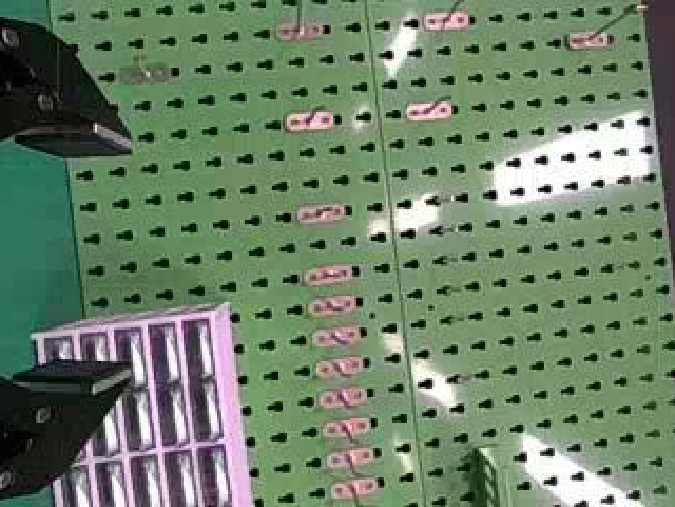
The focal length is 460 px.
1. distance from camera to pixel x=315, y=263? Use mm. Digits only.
734
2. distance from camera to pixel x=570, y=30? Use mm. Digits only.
798
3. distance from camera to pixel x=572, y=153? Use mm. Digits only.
797
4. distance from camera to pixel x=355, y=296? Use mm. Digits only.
741
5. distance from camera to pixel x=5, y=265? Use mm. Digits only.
512
